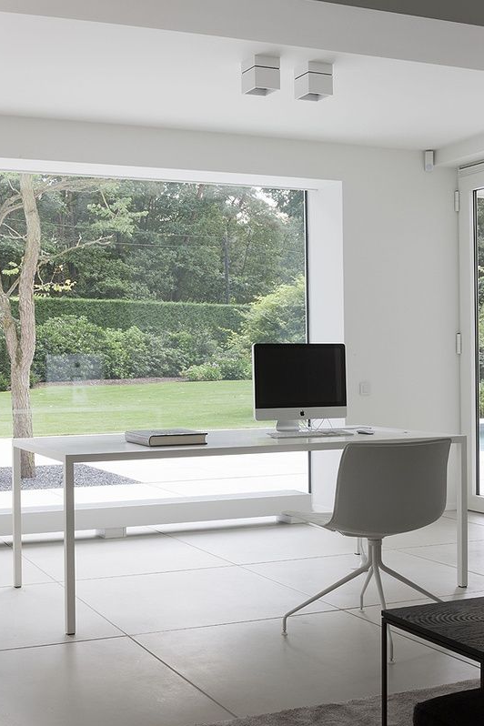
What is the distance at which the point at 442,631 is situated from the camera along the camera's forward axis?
228 cm

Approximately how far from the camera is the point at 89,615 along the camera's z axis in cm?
422

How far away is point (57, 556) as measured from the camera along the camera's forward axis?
18.1ft

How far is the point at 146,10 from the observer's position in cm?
341

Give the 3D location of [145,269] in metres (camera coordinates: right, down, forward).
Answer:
(-0.65, -0.63, 6.46)

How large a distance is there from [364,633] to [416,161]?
3.96 metres

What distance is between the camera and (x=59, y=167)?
6.01m

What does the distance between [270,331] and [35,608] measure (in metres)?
3.09

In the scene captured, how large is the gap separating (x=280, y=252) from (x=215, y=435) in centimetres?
243

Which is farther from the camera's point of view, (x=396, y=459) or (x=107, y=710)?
(x=396, y=459)

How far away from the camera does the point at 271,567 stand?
5211mm

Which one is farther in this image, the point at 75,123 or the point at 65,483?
the point at 75,123

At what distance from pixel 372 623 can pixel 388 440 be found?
2.52 feet

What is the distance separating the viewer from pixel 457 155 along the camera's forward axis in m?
6.62

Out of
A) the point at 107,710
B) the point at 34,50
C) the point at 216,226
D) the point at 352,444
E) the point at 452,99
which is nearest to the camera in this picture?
the point at 107,710

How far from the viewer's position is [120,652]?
12.0ft

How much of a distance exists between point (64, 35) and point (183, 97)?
3.84ft

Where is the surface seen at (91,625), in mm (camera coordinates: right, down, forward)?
(-636, 1109, 4057)

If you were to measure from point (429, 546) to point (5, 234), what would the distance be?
326cm

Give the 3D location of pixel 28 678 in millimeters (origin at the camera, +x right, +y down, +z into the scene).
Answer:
(-752, 1111, 3385)

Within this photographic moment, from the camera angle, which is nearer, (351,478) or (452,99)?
(351,478)

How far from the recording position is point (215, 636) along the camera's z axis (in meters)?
3.88

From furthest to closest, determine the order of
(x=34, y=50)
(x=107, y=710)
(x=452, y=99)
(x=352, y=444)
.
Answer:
(x=452, y=99) > (x=34, y=50) > (x=352, y=444) > (x=107, y=710)
